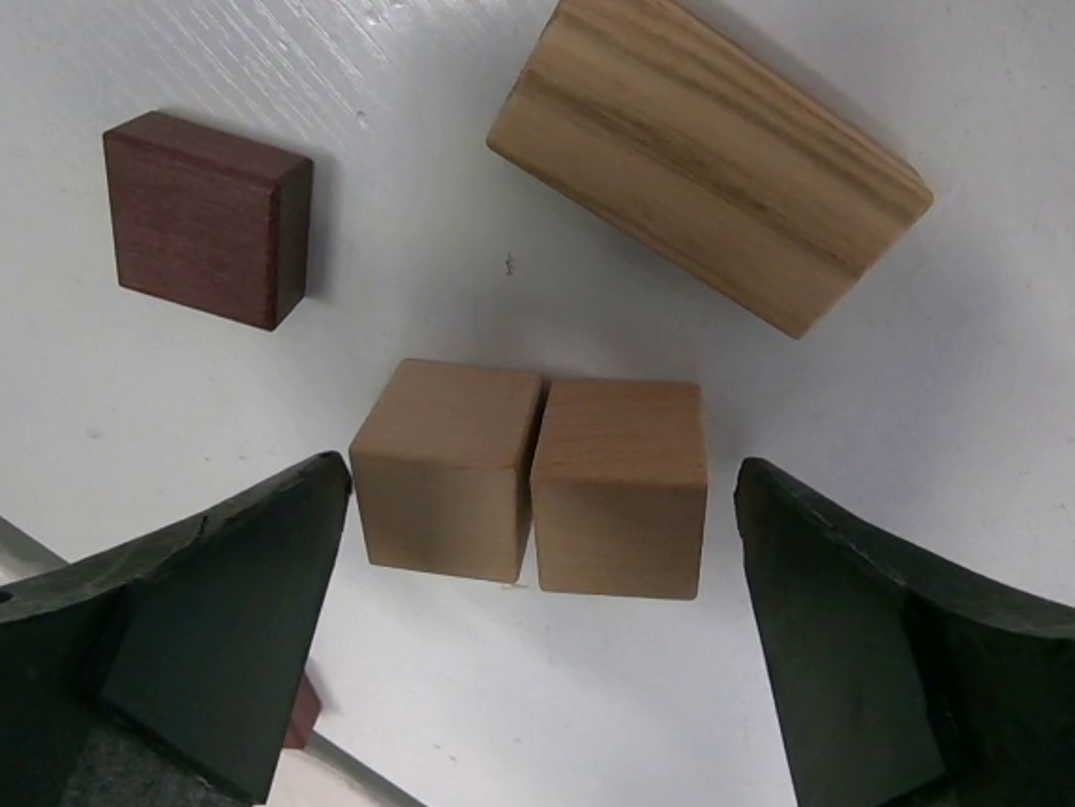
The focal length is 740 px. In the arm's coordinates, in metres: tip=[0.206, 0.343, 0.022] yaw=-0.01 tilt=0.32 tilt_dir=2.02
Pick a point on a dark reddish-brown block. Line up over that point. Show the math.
Dark reddish-brown block: at (209, 205)
Going straight down, the gripper lands at: (538, 471)
Offset right in the picture ≈ -0.054 m
Offset up in the picture ≈ 0.054 m
Picture right, in the arm's axes = (cos(yaw), sin(yaw)) = (cos(-0.01), sin(-0.01)) = (1.000, -0.010)
Picture up, in the arm's axes = (-sin(yaw), cos(yaw)) = (0.010, 1.000)
Move = offset right × picture right + offset up × picture up = -0.054 × (1.000, -0.010) + 0.054 × (0.010, 1.000) = (-0.053, 0.055) m
Goal = tip + move = (0.206, 0.343) + (-0.053, 0.055) = (0.153, 0.398) m
Distance to move = √((-0.053)² + 0.055²) = 0.076 m
Lined up before moving (within 0.02 m)? 0.076 ≥ 0.02, so no
